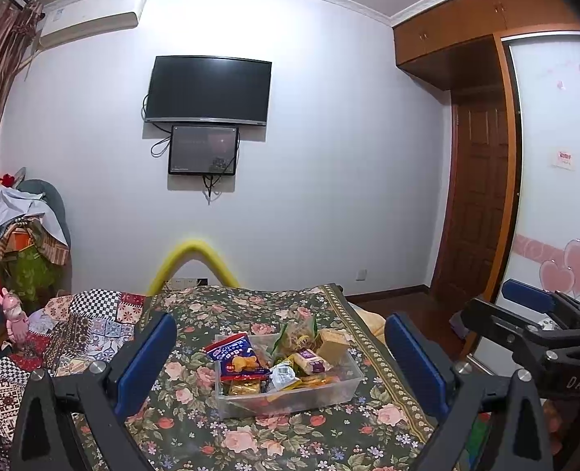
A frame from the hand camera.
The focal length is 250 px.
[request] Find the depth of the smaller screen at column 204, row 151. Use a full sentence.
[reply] The distance between the lens and the smaller screen at column 204, row 151 is 1.31 meters.
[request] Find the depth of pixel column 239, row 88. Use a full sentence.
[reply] The distance between the lens and pixel column 239, row 88 is 1.29 meters.
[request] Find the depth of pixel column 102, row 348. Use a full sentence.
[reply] The distance between the lens and pixel column 102, row 348 is 0.66 meters.
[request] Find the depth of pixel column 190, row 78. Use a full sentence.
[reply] The distance between the lens and pixel column 190, row 78 is 1.18 meters.
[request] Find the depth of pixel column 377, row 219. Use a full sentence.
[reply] The distance between the lens and pixel column 377, row 219 is 1.89 meters.
